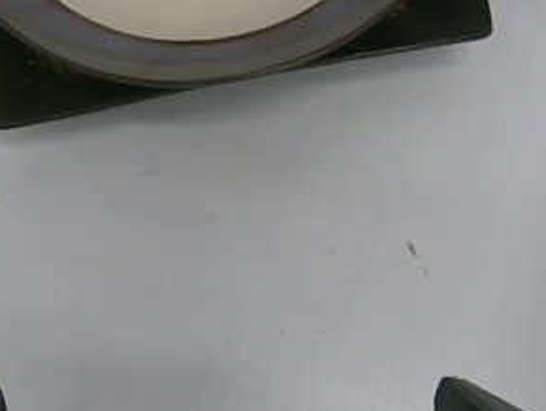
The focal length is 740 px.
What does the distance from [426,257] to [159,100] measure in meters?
0.132

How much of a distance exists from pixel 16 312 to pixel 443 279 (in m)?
0.175

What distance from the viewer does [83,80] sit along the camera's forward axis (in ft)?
1.004

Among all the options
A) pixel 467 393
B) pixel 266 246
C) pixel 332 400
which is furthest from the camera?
pixel 266 246

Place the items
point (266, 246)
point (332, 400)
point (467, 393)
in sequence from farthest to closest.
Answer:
1. point (266, 246)
2. point (332, 400)
3. point (467, 393)

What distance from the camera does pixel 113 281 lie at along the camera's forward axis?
0.984ft

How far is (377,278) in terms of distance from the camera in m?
0.302

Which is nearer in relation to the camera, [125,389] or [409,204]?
[125,389]

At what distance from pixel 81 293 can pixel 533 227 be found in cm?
18.7

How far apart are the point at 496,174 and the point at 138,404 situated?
6.87 inches

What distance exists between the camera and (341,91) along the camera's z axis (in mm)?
330

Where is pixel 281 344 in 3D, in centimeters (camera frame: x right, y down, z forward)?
(0.3, 5.5, 29.2)

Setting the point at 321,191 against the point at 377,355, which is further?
the point at 321,191

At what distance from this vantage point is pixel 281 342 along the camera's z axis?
0.958 feet

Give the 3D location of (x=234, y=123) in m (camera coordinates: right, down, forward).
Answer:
(-0.017, -0.034, 0.324)

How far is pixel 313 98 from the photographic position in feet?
1.077

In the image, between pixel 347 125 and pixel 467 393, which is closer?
pixel 467 393

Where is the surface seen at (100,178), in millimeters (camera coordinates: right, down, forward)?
(-74, -11, 315)

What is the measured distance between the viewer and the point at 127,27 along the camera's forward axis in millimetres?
305

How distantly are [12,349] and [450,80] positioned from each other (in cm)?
21.7

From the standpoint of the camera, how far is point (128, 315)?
11.62 inches

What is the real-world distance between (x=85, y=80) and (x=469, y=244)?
0.170 metres

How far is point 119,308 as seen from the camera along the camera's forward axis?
0.971 feet
